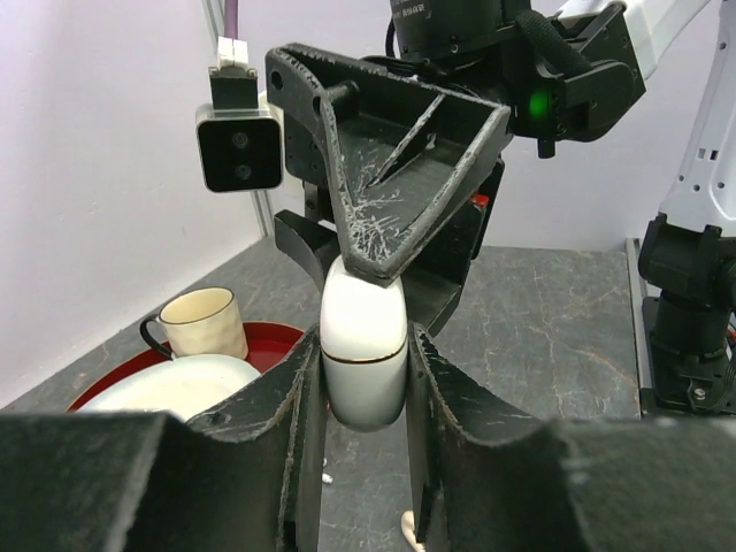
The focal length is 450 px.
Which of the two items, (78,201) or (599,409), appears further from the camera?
(78,201)

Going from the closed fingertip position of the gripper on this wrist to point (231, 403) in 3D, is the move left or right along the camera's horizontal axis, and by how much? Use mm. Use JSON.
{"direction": "left", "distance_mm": 26}

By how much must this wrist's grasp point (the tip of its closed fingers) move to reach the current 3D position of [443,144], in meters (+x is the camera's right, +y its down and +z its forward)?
(0.026, -0.066, 0.011)

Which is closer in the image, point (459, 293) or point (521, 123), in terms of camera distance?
point (459, 293)

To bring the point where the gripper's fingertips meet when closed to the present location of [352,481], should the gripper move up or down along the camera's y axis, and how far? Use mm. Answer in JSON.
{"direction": "down", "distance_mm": 160}

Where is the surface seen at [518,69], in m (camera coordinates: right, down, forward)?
(0.080, -0.116, 0.249)

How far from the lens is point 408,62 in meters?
0.22

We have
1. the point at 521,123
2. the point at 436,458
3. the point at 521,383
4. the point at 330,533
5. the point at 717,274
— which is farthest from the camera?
the point at 521,383

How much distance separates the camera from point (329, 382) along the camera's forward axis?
0.373 ft

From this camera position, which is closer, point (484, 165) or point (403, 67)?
point (484, 165)

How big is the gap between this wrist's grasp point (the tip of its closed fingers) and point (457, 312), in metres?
0.48

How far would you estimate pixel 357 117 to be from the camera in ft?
0.57

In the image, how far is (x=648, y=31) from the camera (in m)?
0.27

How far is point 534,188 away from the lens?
760mm

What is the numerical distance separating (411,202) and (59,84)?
2.307ft

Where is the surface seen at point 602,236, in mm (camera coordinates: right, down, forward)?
(384, -71, 757)

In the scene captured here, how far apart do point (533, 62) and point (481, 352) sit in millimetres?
357

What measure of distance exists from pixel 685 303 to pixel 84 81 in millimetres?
816

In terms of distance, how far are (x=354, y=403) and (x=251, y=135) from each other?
0.17 metres

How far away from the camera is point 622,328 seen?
53.6cm

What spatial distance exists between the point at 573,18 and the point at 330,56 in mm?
183

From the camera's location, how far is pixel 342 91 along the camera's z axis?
16.6cm

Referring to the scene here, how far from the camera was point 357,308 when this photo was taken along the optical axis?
0.356ft

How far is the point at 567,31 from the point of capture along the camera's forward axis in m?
0.27

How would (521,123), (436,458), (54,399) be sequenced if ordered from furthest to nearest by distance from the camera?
(54,399)
(521,123)
(436,458)

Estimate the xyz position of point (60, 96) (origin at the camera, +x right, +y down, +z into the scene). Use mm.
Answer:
(-436, -253, 618)

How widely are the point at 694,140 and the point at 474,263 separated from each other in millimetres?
381
